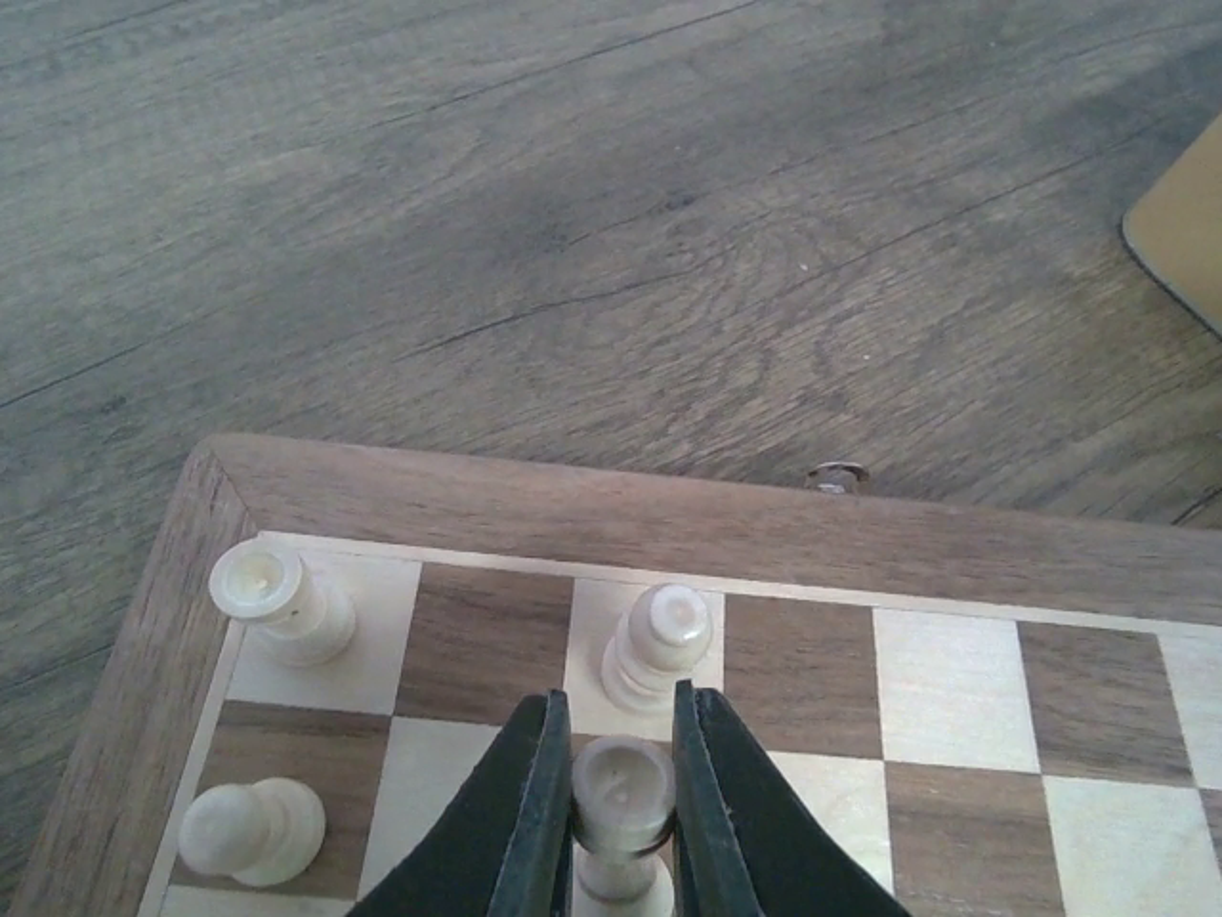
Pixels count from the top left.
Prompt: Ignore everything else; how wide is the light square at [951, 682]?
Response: about 3.0 centimeters

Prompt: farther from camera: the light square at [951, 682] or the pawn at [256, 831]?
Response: the light square

